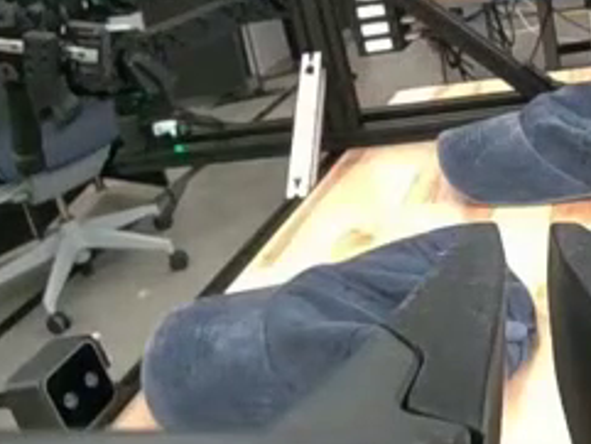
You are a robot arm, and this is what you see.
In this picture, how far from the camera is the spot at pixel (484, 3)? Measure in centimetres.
That's 184.4 centimetres.
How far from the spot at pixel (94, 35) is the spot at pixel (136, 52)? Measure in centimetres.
It's about 4.4 centimetres.
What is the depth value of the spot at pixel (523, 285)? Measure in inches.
Its depth is about 19.1 inches.
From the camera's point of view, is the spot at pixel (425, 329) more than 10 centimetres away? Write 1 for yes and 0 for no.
0
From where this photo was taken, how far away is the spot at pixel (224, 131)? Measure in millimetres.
The camera is 964 millimetres from the spot at pixel (224, 131).
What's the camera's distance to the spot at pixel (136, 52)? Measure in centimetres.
Approximately 89.1 centimetres.
